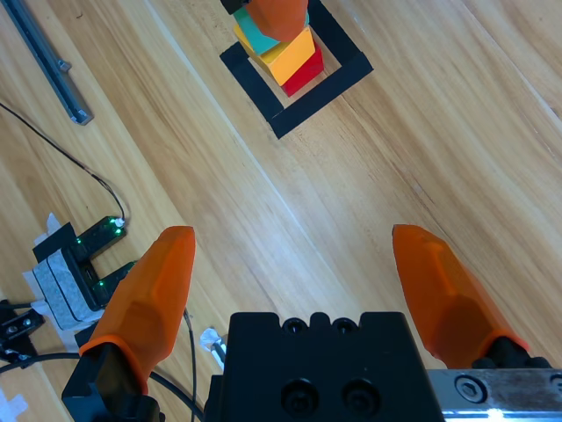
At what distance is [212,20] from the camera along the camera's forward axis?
32.9cm

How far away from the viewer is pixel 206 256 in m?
0.326

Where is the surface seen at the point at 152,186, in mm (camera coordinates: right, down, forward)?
(-127, -31, 339)

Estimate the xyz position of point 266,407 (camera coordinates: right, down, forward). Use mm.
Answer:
(-3, 34, 62)

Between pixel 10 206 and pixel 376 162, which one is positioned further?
pixel 10 206

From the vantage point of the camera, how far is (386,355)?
0.234 feet

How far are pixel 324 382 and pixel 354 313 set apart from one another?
24.4 centimetres

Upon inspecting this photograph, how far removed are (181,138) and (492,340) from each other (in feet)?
1.007

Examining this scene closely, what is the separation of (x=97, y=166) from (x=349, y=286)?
279mm

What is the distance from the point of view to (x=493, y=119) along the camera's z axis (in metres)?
0.277

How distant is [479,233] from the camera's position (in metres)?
0.278

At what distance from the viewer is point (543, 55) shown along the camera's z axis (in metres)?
0.270

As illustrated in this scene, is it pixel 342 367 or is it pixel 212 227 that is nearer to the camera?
pixel 342 367

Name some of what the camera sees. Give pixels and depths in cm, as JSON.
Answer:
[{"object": "metal rail", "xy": [44, 61], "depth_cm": 35.0}]

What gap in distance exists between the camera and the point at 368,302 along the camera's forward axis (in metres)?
0.296

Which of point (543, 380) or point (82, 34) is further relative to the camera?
point (82, 34)

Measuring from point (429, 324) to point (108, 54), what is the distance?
0.387 metres

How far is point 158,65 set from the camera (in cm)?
34.0
